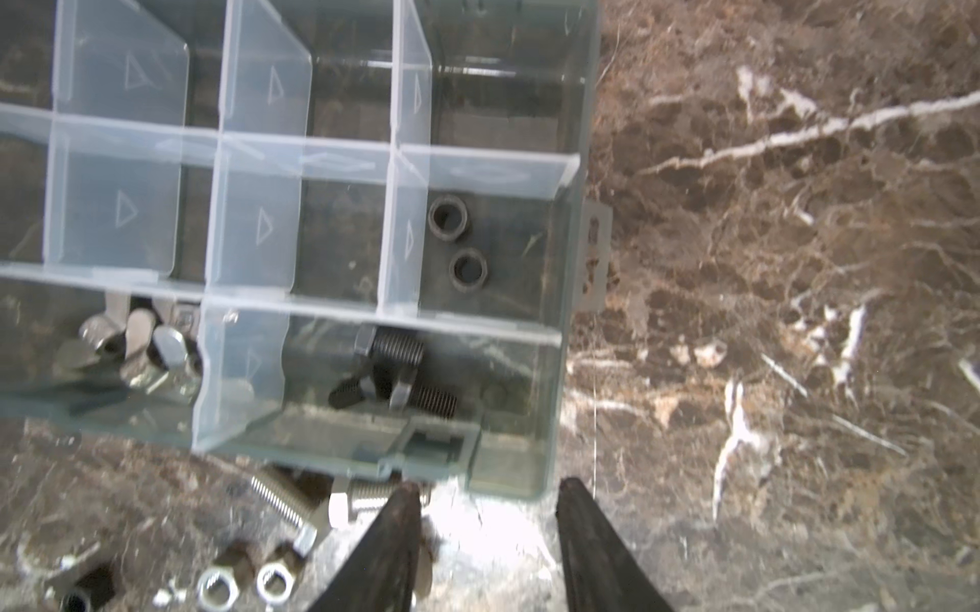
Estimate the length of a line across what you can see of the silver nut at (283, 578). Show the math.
True span ≈ 2.1 cm
Edge pixels: (264, 563), (294, 587)
Span in pixels = √((294 - 264)² + (587 - 563)²) = 38 px
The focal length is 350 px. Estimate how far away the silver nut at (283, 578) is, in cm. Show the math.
Depth = focal length × true span / span in pixels = 350 × 2.1 / 38 = 19.3 cm
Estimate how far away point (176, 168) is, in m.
0.20
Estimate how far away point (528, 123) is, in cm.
18.7
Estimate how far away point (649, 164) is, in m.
0.18
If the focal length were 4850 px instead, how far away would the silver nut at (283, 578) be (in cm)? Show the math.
Depth = focal length × true span / span in pixels = 4850 × 2.1 / 38 = 268.0 cm
